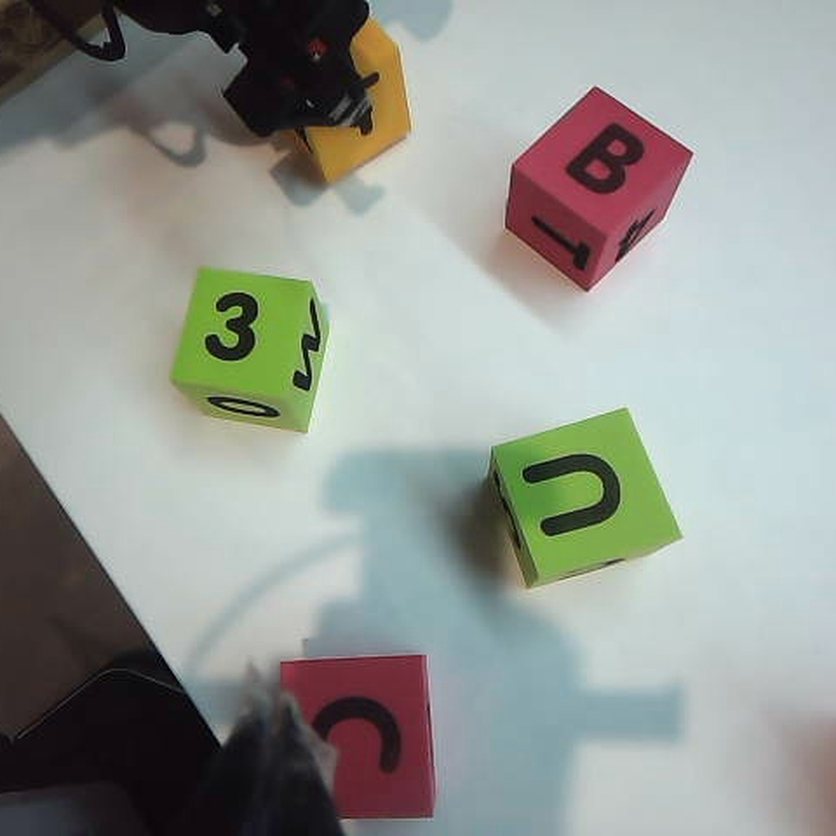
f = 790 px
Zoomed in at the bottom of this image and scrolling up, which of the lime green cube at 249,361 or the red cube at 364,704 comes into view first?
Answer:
the red cube
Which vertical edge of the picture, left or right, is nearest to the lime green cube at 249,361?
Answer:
left
